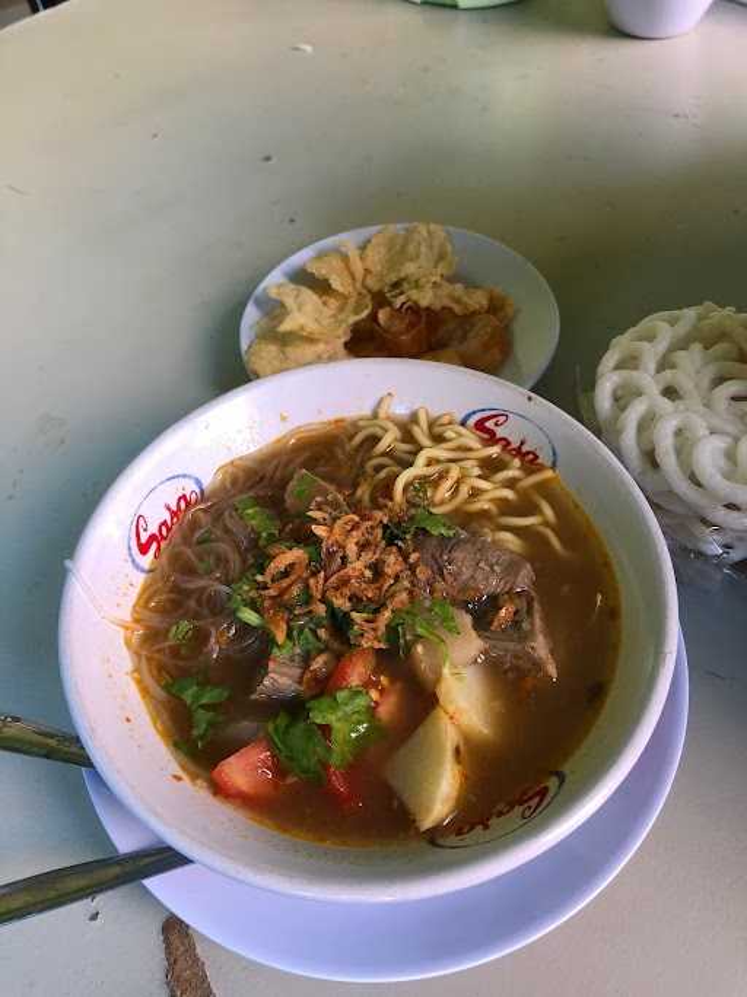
The estimated width of the food in clear soup is 0.157 metres.
To grasp the potato chunk at (x=429, y=771), the gripper must open about 0.023 metres.
The camera sees the food in clear soup at a depth of 0.407 metres.
Taking its longest dimension, the beef chunk at (x=493, y=599) measures about 0.059 metres.
The object referred to as the white plate with fried snack is roughly 0.128 metres long.
The segment joining the white plate with fried snack at (x=403, y=302) and the food in clear soup at (x=377, y=629) has a length of 0.179 metres.
